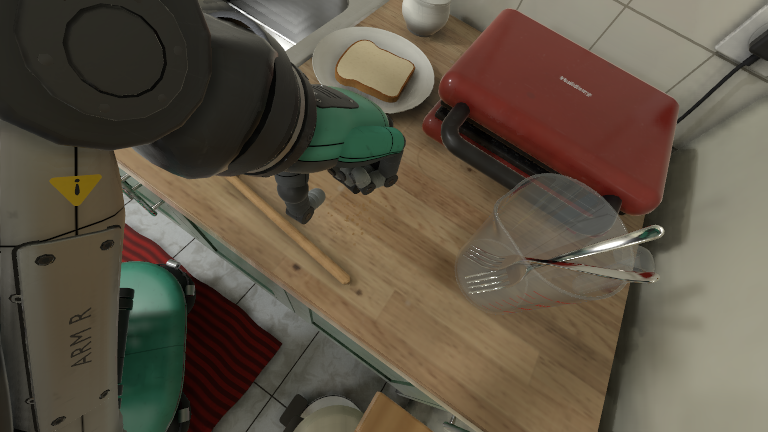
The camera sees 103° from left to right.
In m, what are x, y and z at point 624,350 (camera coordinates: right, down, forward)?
(0.330, 0.185, 0.426)

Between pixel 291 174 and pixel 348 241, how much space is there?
0.18m

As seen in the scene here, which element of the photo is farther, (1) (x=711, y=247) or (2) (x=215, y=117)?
(1) (x=711, y=247)

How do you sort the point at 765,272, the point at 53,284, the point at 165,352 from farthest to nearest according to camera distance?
the point at 165,352 > the point at 765,272 > the point at 53,284

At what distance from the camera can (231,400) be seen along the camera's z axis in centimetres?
102.7

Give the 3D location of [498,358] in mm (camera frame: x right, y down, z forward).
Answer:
(132, 164, 356)

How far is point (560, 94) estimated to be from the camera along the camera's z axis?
0.40 m

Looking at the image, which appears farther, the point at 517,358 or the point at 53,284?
the point at 517,358

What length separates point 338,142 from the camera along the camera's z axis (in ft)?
0.55

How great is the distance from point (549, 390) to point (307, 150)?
37.7 cm

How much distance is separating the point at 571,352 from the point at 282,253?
1.203ft

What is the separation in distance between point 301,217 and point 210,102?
158 millimetres

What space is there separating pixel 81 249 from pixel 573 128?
0.44m

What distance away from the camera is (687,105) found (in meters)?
0.54

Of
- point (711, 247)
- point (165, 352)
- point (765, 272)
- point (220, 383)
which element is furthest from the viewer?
point (220, 383)

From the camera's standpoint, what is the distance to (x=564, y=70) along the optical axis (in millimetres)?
421

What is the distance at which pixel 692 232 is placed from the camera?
0.44 metres

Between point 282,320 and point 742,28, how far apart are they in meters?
1.32

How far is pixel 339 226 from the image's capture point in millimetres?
392

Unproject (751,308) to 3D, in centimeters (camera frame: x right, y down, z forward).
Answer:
(37.7, 9.5, 31.8)

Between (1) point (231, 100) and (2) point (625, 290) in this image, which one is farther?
(2) point (625, 290)

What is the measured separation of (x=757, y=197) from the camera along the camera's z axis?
38.7 centimetres

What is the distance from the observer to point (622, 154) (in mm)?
367
